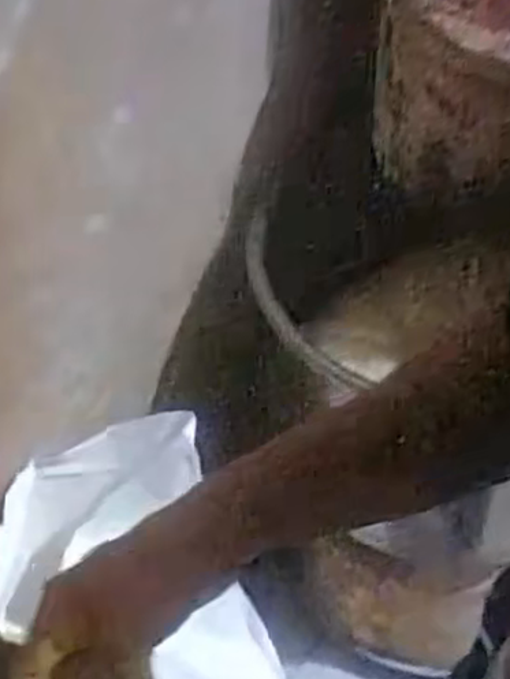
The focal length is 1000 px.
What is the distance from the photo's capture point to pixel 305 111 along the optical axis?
1225mm

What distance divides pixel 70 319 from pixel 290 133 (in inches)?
14.91

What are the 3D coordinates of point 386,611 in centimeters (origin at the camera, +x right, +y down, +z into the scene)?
(20.3, 41.9, 150.5)

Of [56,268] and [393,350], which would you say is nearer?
[56,268]

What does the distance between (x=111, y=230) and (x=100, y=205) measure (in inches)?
1.38

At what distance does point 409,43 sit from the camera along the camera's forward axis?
1017 millimetres

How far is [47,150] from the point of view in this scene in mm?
935

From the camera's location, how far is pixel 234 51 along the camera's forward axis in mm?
1127

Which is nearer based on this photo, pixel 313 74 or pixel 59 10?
pixel 59 10

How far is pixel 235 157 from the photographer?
1.201m

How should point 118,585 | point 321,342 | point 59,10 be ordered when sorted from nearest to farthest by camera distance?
point 118,585 → point 59,10 → point 321,342

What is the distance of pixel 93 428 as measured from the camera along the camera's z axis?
1.094 meters

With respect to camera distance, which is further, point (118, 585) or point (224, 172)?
point (224, 172)

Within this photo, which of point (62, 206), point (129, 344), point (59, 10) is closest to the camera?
point (59, 10)

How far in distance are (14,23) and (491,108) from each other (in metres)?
0.438

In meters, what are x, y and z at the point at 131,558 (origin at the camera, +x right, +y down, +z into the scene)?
(-0.068, 0.120, 0.537)

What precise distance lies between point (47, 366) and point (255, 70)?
41.3cm

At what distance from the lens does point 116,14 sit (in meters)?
0.955

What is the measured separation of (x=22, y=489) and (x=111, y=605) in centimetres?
53.8

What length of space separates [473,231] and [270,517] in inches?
23.07

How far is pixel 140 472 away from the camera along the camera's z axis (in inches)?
43.31

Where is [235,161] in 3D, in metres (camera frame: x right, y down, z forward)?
(-0.023, -0.204, 1.206)

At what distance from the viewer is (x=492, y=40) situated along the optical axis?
97.2 centimetres
